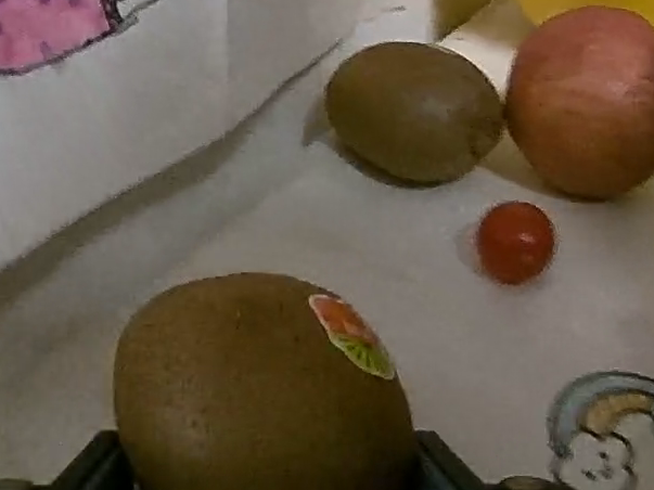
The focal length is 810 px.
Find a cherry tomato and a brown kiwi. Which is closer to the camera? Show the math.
Cherry tomato: pixel (514, 241), depth ≈ 23.0 cm
Brown kiwi: pixel (267, 436), depth ≈ 12.9 cm
Compare the depths: 12.9 < 23.0
Closer to the camera: brown kiwi
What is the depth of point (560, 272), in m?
0.244
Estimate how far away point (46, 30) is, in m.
0.170
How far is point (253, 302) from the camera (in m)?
0.147
